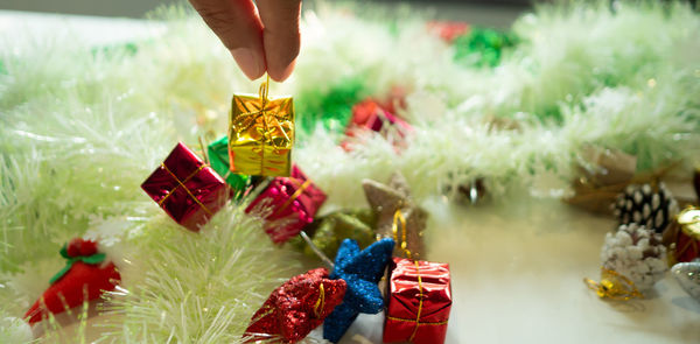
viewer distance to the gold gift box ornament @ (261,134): 23.3 centimetres
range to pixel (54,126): 26.2 centimetres
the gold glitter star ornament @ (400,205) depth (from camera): 26.0 centimetres
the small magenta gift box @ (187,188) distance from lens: 23.2 centimetres
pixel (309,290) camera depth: 21.0 centimetres
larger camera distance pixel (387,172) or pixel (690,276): Pixel (387,172)
